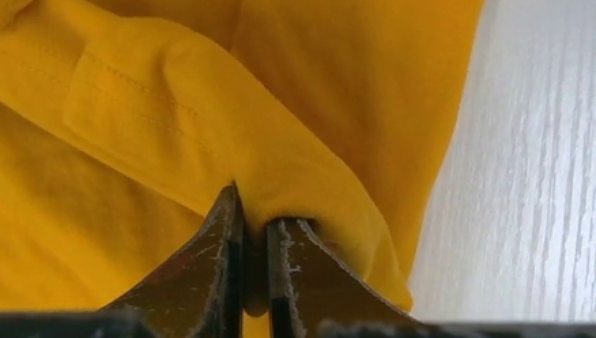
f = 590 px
Is the cloth at (149,101) in excess of 31cm from the lens? Return a boolean.
False
Is the spot at pixel (589,206) less than 10cm from the camera? Return a boolean.
False
between the spot at pixel (241,86) and the spot at pixel (535,29) which is further from camera
The spot at pixel (535,29)
